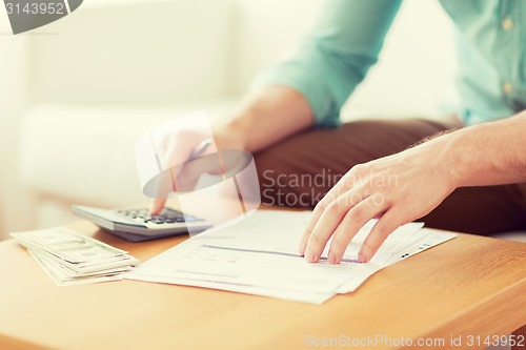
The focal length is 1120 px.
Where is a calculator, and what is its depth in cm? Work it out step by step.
Location: (142, 222)
Edges: (73, 211), (209, 227)
Span in the image = sqrt((209 - 73)**2 + (227 - 211)**2) = 137 px
True span ~ 15.9 cm
Distance = focal length * true span / span in the image = 1120 * 15.9 / 137 = 130.0 cm
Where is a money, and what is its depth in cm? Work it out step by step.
Location: (75, 256)
Edges: (11, 234), (129, 270)
Span in the image = sqrt((129 - 11)**2 + (270 - 234)**2) = 123 px
True span ~ 13.1 cm
Distance = focal length * true span / span in the image = 1120 * 13.1 / 123 = 119.3 cm
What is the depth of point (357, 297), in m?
1.050
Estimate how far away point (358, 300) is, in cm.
104.5
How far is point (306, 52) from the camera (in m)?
1.686
